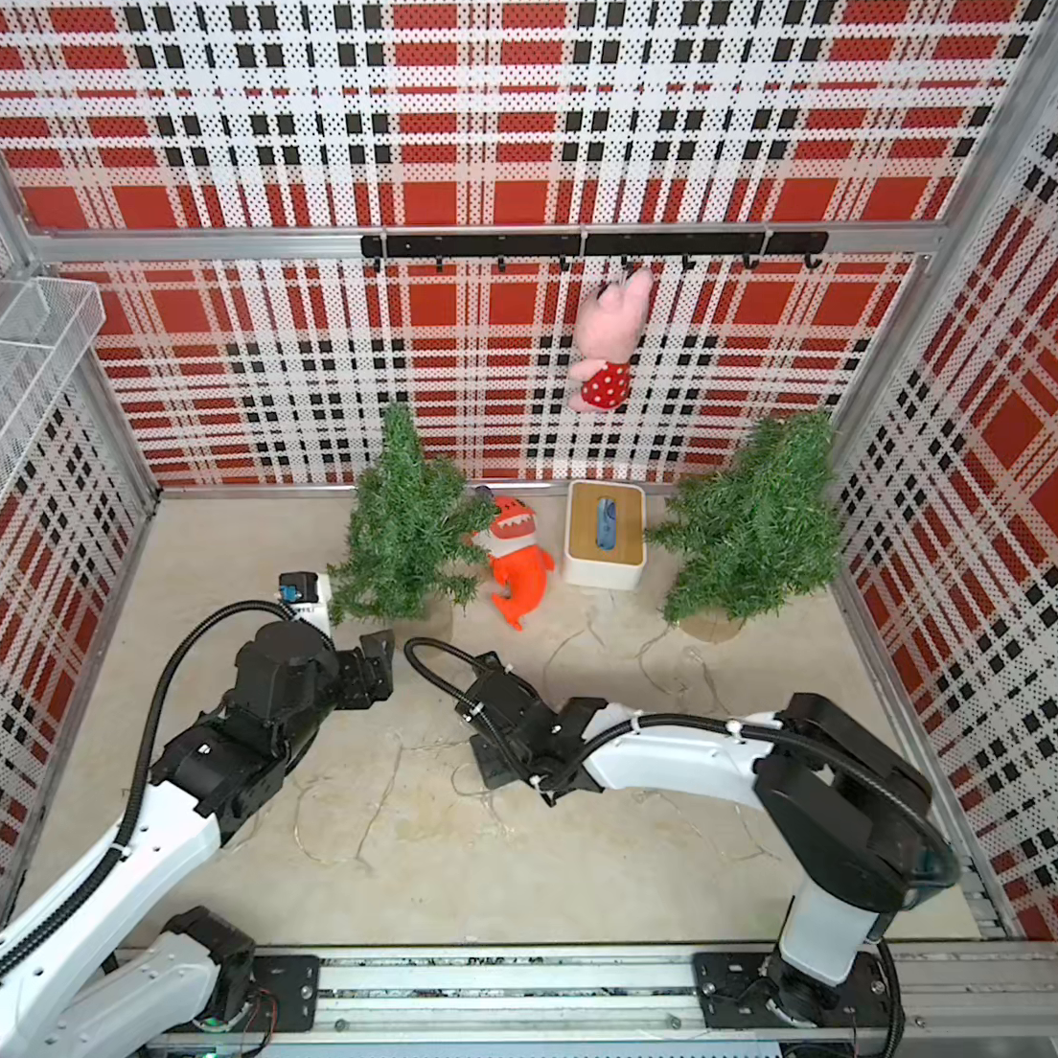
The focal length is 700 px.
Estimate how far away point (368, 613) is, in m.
0.879
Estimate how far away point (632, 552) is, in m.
1.066
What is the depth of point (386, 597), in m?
0.827
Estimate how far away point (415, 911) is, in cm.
79.9
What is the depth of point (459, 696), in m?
0.697
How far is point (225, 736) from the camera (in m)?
0.574
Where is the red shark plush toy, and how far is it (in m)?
(523, 567), 1.077 m
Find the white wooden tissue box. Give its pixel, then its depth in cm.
(606, 544), 108.0 cm
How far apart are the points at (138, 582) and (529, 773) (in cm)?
75.8
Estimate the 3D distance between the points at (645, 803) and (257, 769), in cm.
53.3
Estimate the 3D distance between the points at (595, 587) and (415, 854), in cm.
47.8
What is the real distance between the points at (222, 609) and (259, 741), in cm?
14.6
